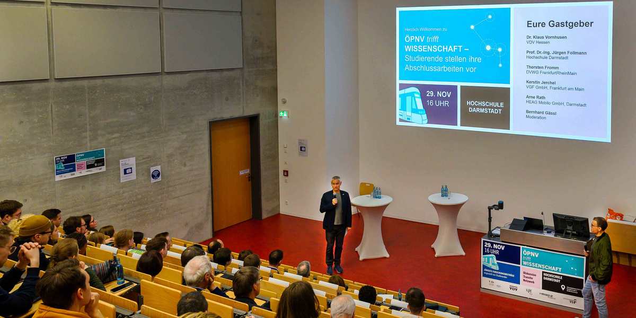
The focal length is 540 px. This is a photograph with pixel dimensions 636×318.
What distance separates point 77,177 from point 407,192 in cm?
617

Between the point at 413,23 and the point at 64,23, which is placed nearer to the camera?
the point at 64,23

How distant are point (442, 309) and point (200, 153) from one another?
17.8ft

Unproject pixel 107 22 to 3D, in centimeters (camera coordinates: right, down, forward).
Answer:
(-306, -199, 795)

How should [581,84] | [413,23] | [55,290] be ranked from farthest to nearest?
[413,23] → [581,84] → [55,290]

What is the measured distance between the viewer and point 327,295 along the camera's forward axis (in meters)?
5.44

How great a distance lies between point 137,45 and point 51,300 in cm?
608

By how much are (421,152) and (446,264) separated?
8.82ft

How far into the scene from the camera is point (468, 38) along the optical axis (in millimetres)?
9750

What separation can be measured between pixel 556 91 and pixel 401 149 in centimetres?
314

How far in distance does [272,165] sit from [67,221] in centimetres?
558

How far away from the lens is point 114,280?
4902mm

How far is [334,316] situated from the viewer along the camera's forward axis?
357 centimetres

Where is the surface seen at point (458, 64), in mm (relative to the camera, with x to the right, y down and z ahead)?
(2544, -1717, 9891)

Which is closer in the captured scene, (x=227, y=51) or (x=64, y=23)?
(x=64, y=23)

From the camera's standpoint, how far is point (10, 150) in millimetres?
6969

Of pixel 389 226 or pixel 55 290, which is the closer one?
pixel 55 290

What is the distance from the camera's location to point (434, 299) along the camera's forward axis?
748 centimetres

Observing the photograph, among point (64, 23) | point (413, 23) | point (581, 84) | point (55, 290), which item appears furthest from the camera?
point (413, 23)

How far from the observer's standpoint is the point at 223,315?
3.87 meters

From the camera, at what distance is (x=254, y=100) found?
1074cm

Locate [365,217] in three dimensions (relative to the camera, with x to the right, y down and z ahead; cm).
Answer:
(78, 96, 891)

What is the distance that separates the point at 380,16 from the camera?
1083 cm
